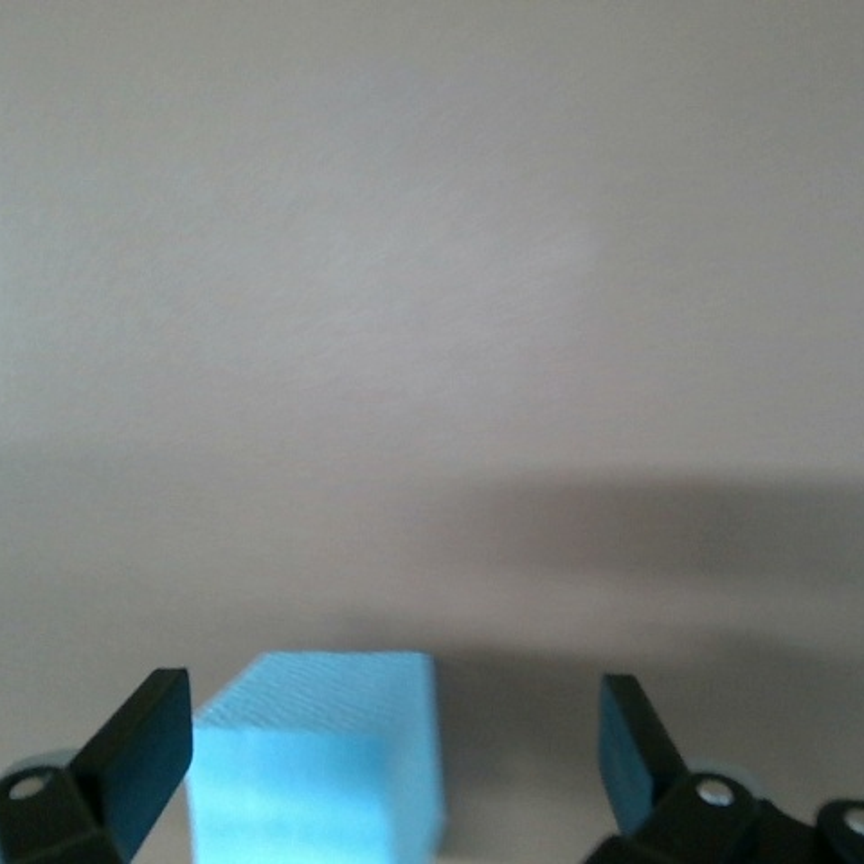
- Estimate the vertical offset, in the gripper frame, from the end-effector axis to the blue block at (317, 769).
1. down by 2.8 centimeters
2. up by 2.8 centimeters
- 1
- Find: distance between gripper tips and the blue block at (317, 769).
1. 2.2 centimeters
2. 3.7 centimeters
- 2
